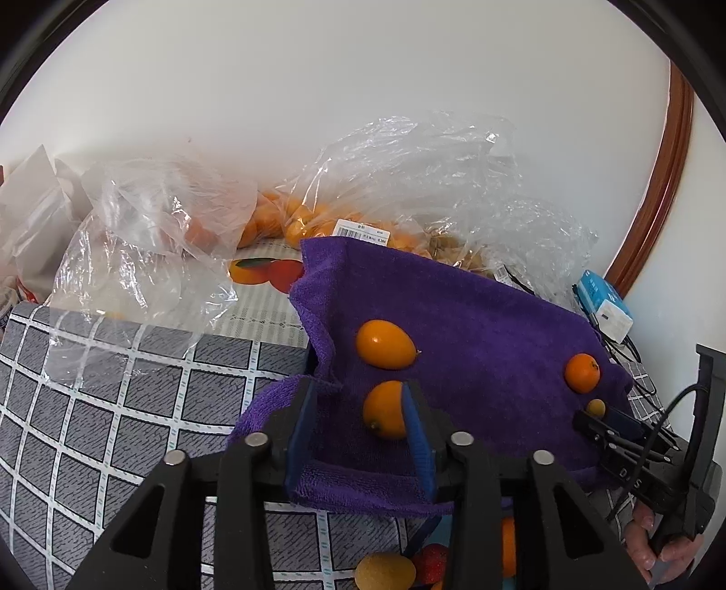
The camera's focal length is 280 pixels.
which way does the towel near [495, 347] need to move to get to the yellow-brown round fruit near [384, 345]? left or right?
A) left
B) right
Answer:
A
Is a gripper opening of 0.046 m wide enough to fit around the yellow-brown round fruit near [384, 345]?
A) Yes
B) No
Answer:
A
